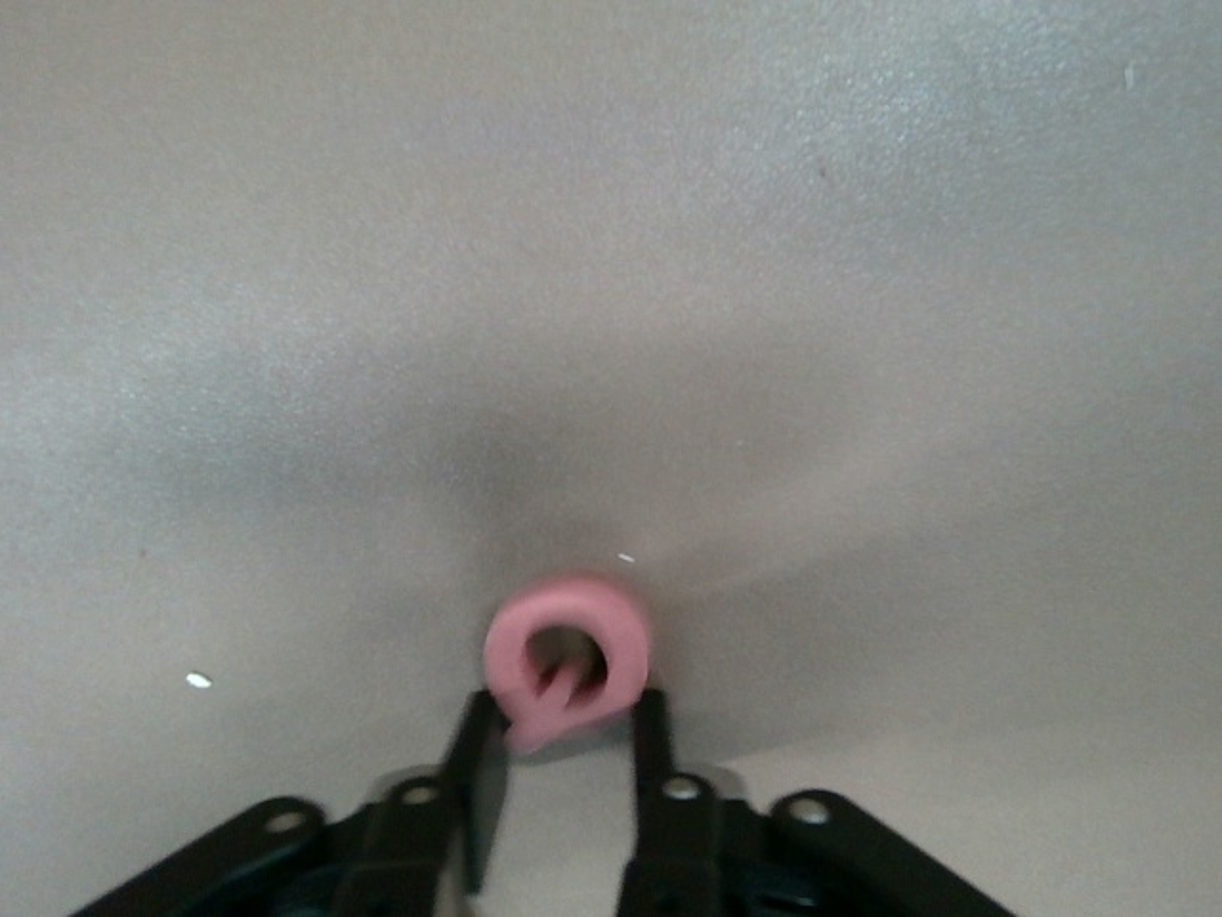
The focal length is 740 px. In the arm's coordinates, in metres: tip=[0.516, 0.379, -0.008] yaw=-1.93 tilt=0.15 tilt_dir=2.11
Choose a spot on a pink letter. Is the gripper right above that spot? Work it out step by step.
Pink letter: at (564, 658)
Spot straight below the gripper: (567, 730)
Gap right in the image ~ 0.000 m
Gap up in the image ~ 0.022 m
Image right, in the arm's axes = (cos(yaw), sin(yaw)) = (cos(-1.93), sin(-1.93)) = (-0.352, -0.936)
Image up, in the arm's axes = (-sin(yaw), cos(yaw)) = (0.936, -0.352)
Move = gap right * image right + gap up * image up = 0.000 * (-0.352, -0.936) + 0.022 * (0.936, -0.352) = (0.021, -0.008) m
New position = tip + move = (0.516, 0.379) + (0.021, -0.008) = (0.537, 0.371) m
Distance to move = sqrt(0.021**2 + (-0.008)**2) = 0.022 m
Lined up (within 0.02 m)? 0.022 >= 0.02, so no
